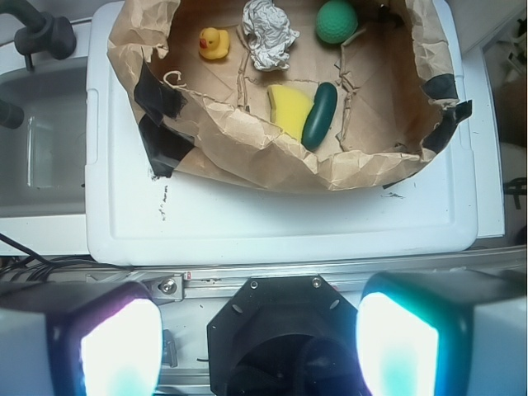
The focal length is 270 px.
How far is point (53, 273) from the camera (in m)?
0.305
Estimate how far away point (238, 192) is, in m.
0.295
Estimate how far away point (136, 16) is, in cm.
18.2
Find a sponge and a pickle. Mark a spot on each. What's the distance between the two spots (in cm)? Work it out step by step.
Sponge: at (289, 108), depth ~ 26.3 cm
Pickle: at (319, 115), depth ~ 26.2 cm
Difference across the image ~ 3.0 cm
Depth difference = 26.3 - 26.2 = 0.1 cm
Straight-line distance = sqrt(difference across the image**2 + depth difference**2) = sqrt(3.0**2 + 0.1**2) = 3.0 cm
